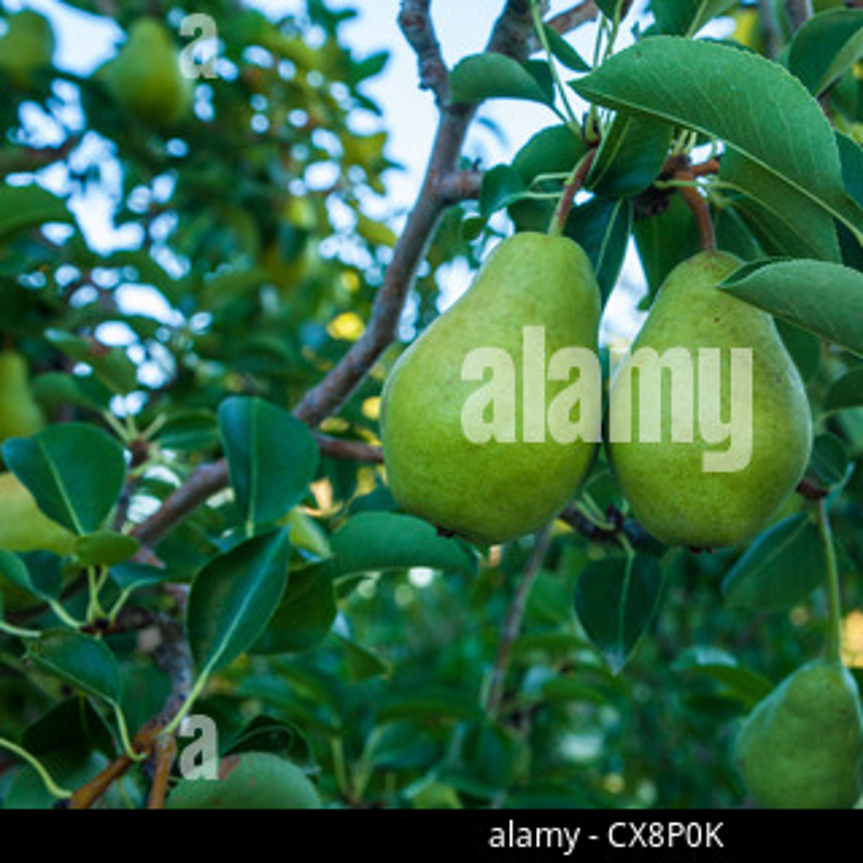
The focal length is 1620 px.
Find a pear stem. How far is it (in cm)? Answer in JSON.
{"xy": [831, 583], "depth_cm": 64.3}
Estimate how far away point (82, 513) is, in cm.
61.9
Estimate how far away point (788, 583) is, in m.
0.680
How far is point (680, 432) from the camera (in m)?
0.480
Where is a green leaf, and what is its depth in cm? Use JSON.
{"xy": [729, 109], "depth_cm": 45.8}
